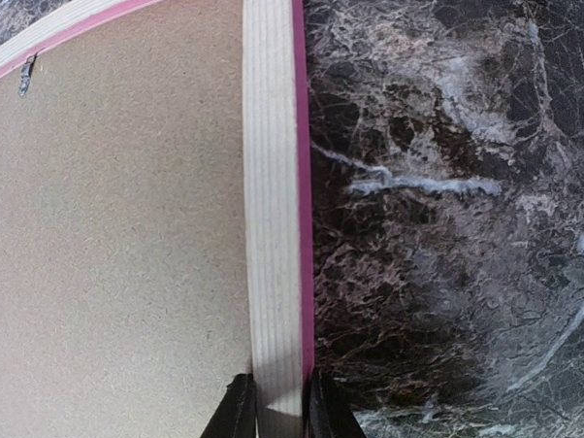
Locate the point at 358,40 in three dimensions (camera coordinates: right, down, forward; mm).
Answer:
(21, -56, 93)

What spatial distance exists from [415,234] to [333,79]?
0.053 m

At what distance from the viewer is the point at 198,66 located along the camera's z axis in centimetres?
10.0

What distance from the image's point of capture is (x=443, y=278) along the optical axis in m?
0.092

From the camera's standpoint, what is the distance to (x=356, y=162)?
0.096 m

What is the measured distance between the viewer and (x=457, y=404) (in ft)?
0.304

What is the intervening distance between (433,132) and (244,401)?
0.091 meters

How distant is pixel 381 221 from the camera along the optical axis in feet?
0.313

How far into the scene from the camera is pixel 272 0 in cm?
8.8

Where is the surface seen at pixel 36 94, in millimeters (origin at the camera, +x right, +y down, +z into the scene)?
(-121, -59, 117)

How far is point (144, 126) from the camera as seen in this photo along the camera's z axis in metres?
0.106

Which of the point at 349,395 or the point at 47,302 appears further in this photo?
the point at 47,302

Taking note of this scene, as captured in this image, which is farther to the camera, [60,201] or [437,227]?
[60,201]

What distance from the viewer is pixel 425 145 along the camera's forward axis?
0.300 feet

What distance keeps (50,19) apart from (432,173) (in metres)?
0.177

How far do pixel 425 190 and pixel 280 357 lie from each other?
63 mm

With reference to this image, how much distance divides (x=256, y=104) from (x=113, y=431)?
0.514 feet

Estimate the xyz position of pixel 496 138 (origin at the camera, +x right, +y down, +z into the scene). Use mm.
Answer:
(62, -24, 86)

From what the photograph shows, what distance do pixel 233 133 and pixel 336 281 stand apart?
0.055m

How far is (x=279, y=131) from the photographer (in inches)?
3.48
